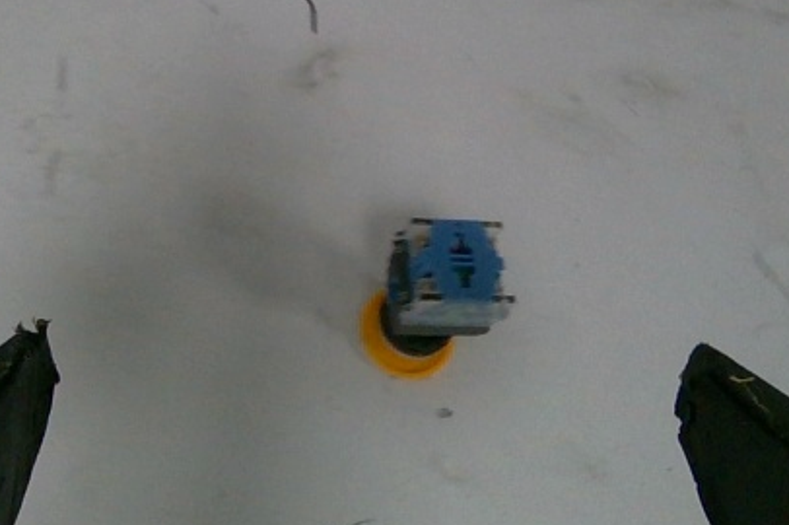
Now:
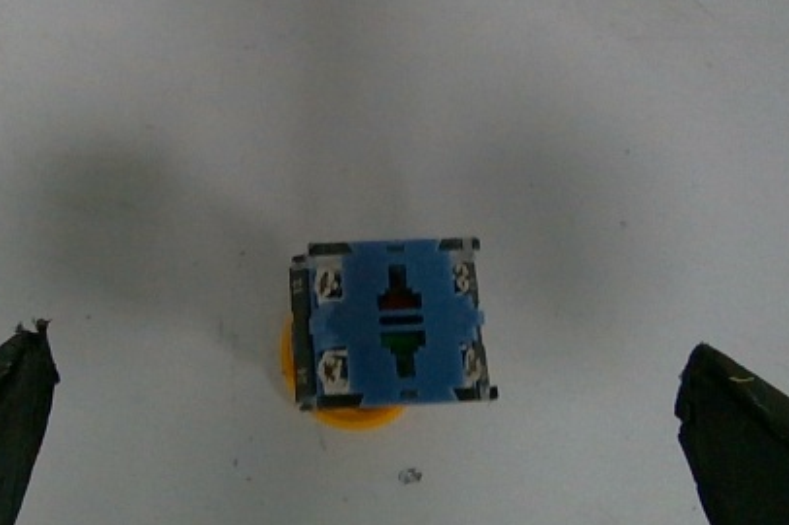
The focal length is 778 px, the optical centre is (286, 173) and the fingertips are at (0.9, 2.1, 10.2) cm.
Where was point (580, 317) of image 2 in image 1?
[553, 320]
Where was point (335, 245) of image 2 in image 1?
[423, 222]
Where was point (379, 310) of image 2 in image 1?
[450, 254]
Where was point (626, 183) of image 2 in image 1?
[579, 239]
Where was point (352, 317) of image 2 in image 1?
[436, 256]
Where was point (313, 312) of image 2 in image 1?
[411, 259]
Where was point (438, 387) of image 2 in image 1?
[482, 294]
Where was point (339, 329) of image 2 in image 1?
[429, 262]
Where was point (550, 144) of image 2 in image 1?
[530, 212]
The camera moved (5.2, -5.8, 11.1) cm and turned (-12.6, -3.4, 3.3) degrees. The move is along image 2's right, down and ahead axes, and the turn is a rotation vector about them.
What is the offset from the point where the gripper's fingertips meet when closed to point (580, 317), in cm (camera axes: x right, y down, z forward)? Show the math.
Same point in image 1: (553, 320)
Lens distortion: small
Corrected for the turn = (553, 320) rotated by (12.6, 3.4, -3.3) degrees = (605, 132)
Disparity in y = 132 - 317 = -185 px
Pixels from centre = 132 - 173 = -41 px
Depth = (focal length · move down - pixels from centre · move ahead) / disparity = (778 · (-5.8) - (-41) · 11.1) / (-185) = (-4512.4 - (-455.1)) / (-185) = -4057.3 / (-185) = 21.9 cm
Right of the camera = (x - centre x) · depth / focal length = (580 - 286) · 21.9 / 778 = 8.3 cm
Down from the camera = (y - centre y) · depth / focal length = (317 - 173) · 21.9 / 778 = 4.1 cm
From the fingertips = (right, down, depth) - fingertips = (8.3, 4.1, 21.9) - (0.9, 2.1, 10.2) = (7.4, 2.0, 11.7) cm
Would the fingertips close on that exact spot? no
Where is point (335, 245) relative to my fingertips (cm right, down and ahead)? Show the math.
Same point in image 1: (423, 222)
Lens distortion: small
Corrected for the turn = (423, 222) rotated by (12.6, 3.4, -3.3) degrees = (471, 40)
Disparity in y = 40 - 245 = -205 px
Pixels from centre = 40 - 173 = -133 px
Depth = (focal length · move down - pixels from centre · move ahead) / disparity = (778 · (-5.8) - (-133) · 11.1) / (-205) = (-4512.4 - (-1476.3)) / (-205) = -3036.1 / (-205) = 14.8 cm
Right of the camera = (x - centre x) · depth / focal length = (335 - 286) · 14.8 / 778 = 0.9 cm
Down from the camera = (y - centre y) · depth / focal length = (245 - 173) · 14.8 / 778 = 1.4 cm
From the fingertips = (right, down, depth) - fingertips = (0.9, 1.4, 14.8) - (0.9, 2.1, 10.2) = (0.0, -0.7, 4.6) cm
Would the fingertips close on that exact spot? no
